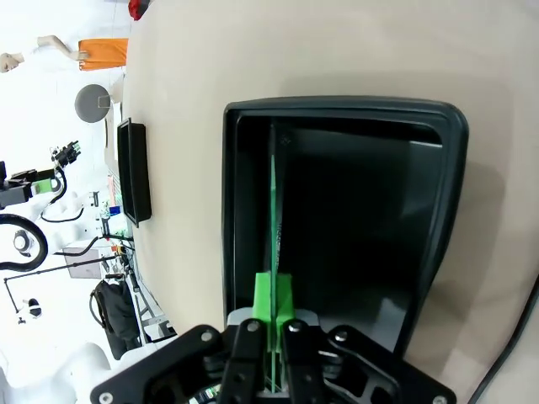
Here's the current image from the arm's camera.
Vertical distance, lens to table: 0.120 m
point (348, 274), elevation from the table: 0.000 m
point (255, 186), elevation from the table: 0.015 m
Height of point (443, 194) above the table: 0.027 m
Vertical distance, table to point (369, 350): 0.044 m
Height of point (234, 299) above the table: 0.031 m
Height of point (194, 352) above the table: 0.094 m
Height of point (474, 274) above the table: 0.000 m
